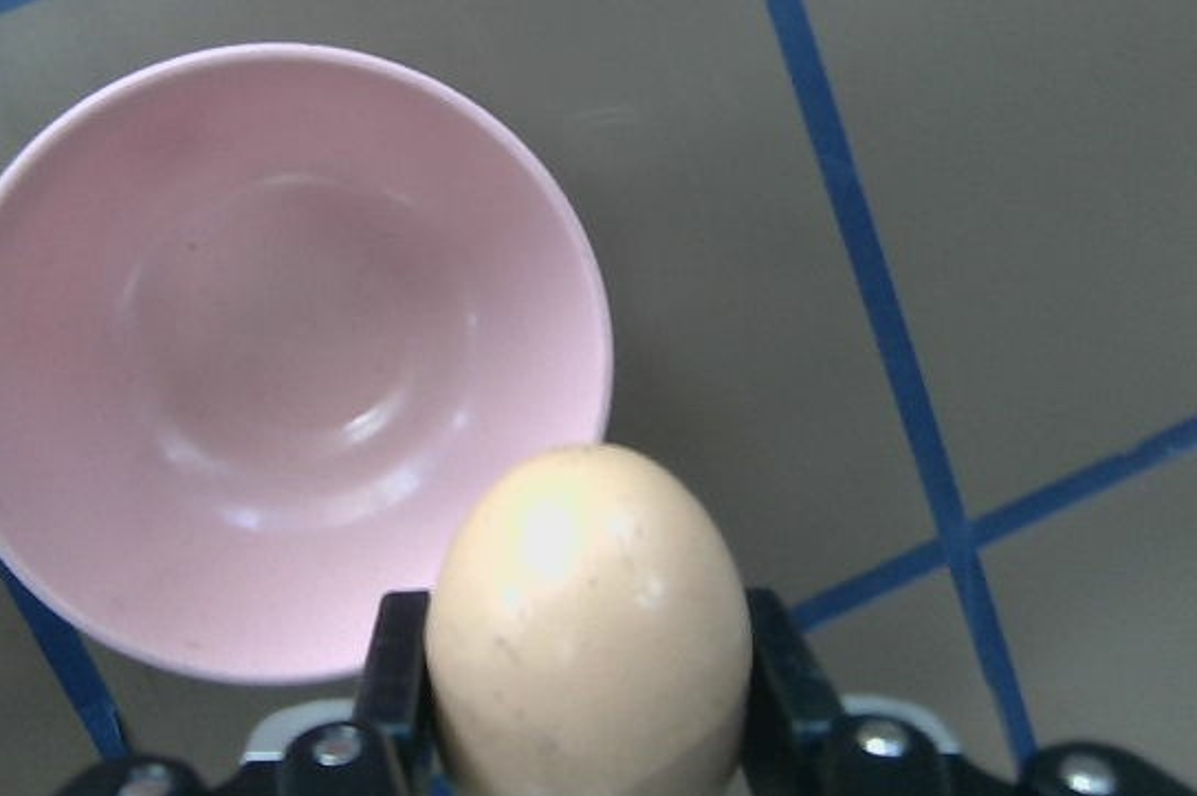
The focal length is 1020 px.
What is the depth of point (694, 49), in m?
0.27
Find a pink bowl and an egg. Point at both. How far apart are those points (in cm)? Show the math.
Pink bowl: pixel (276, 302), depth ≈ 25.3 cm
Egg: pixel (588, 632), depth ≈ 13.0 cm
Gap in the image plane ≈ 7.8 cm
Depth gap = 25.3 − 13.0 = 12.3 cm
Straight-line distance = √(gap in the image plane² + depth gap²) = √(7.8² + 12.3²) = 14.6 cm
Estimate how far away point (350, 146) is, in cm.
23.1
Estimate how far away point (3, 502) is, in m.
0.21
